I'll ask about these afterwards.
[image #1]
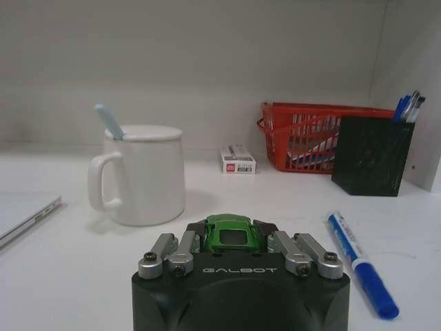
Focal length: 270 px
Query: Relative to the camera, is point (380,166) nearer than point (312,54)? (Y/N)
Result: Y.
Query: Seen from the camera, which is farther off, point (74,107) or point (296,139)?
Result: Point (74,107) is further away.
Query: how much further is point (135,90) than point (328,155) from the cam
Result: Approximately 12.8 centimeters.
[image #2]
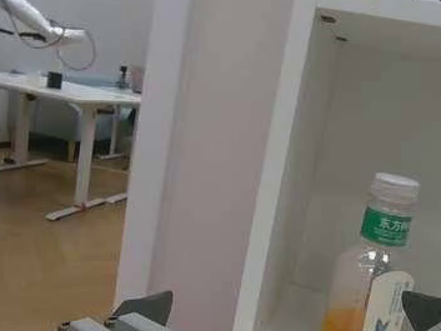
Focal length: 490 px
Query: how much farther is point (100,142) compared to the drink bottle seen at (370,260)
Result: 432.0 centimeters.
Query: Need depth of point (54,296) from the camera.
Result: Looks like 203.3 centimeters.
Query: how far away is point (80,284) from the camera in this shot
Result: Close to 217.6 centimeters.
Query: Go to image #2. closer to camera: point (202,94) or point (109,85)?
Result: Point (202,94) is the nearer one.
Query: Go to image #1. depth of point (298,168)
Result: I'd estimate 47.6 centimeters.
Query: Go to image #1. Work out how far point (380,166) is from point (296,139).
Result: roughly 13.5 centimeters
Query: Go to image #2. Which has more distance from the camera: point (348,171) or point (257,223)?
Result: Point (348,171) sits farther back.
